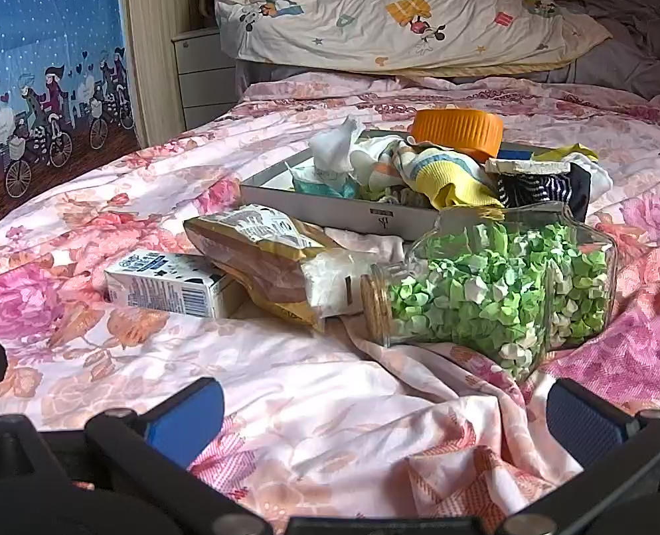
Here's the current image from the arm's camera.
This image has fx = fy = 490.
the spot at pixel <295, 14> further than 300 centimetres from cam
no
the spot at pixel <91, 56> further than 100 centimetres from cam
yes
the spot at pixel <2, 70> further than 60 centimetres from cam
yes
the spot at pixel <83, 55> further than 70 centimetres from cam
yes
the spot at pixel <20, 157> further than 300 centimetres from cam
no
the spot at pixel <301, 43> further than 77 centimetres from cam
yes
